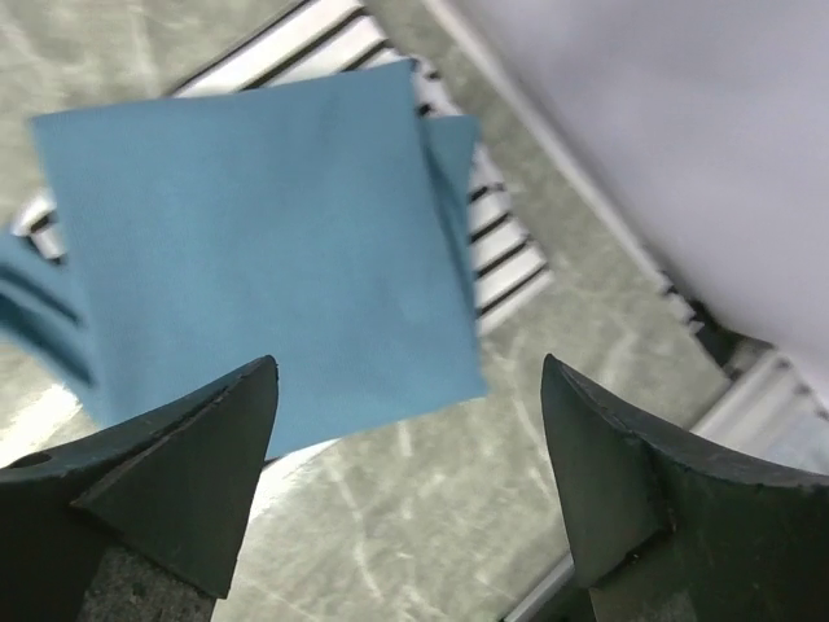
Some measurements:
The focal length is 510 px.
From the tips of the fingers, how far forward along the approach axis is the teal cloth near (286, 220), in cm? Tell me briefly.
=> About 11 cm along the axis.
left or right to line up w/ the striped cloth near (320, 38)? Tell me briefly.
=> My answer: left.
How far must you still advance to be level with the striped cloth near (320, 38), in cm? Tell me briefly.
=> Something like 20 cm.
